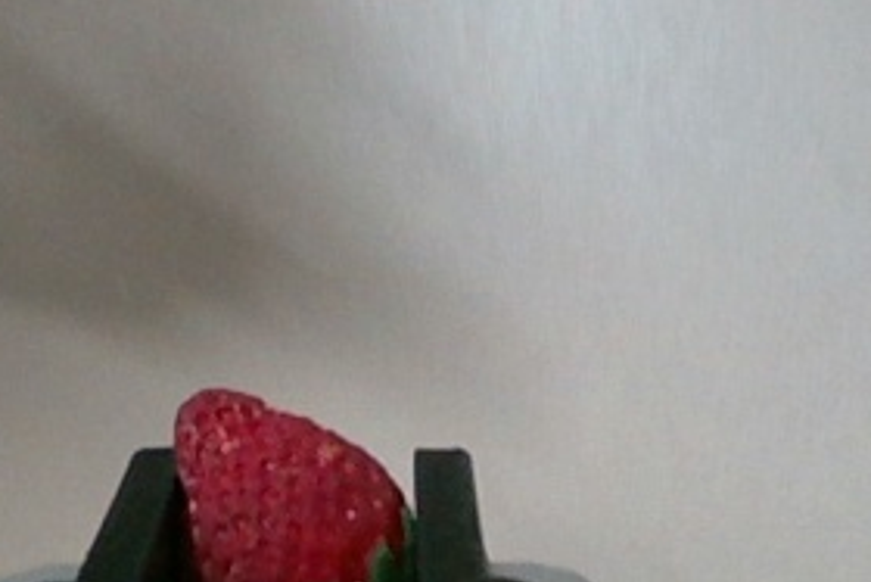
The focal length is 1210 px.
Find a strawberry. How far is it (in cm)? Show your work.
Location: (303, 577)
Endpoints: (191, 551), (408, 537)
Size in the image = √((408 − 191)² + (551 − 537)²) = 217 px
True size ≈ 2.4 cm
Depth = focal length × true size / size in the image = 1210 × 2.4 / 217 = 13.4 cm
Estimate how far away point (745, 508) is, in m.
0.246
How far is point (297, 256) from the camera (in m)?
0.230
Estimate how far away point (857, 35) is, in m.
0.231
